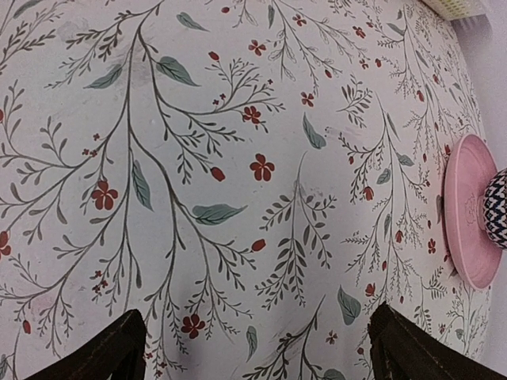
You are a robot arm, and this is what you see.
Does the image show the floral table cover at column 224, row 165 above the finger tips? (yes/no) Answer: yes
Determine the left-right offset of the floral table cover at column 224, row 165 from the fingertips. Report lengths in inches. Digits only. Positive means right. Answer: -0.7
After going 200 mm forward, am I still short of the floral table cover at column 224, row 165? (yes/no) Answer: no
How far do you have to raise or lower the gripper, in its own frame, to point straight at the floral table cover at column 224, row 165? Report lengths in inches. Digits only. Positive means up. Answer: 1.2
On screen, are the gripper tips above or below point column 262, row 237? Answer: below
